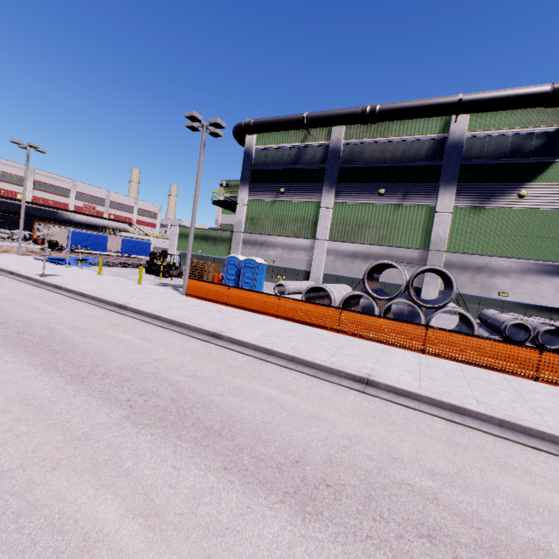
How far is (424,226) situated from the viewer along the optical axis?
62.0 feet

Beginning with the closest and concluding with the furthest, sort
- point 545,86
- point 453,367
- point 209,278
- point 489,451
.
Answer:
1. point 489,451
2. point 453,367
3. point 545,86
4. point 209,278

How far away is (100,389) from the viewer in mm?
5414

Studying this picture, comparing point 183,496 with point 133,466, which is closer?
point 183,496

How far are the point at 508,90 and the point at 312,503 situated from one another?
865 inches

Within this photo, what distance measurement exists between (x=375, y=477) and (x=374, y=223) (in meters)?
18.5

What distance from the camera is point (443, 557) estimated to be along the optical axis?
9.93 feet

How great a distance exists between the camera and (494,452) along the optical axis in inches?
204

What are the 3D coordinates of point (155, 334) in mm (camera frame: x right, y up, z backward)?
(-4066, -1825, -9195)

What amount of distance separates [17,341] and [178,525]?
7054 mm

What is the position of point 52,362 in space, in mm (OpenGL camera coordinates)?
(-5072, -1847, -6254)

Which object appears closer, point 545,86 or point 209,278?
point 545,86

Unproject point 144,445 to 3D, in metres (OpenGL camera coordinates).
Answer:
(-1.97, -2.42, -4.08)

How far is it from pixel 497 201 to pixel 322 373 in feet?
56.1

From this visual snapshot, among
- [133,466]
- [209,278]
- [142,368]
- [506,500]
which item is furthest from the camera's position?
[209,278]

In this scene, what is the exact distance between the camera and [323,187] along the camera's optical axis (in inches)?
862

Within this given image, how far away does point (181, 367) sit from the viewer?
6957 millimetres

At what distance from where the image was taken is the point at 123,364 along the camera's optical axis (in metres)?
6.64

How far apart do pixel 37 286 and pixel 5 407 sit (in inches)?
494

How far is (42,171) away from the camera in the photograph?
59.2 metres

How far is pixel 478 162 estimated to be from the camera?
57.8 feet

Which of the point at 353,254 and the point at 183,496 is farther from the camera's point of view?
the point at 353,254

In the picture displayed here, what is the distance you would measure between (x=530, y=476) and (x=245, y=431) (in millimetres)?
4789
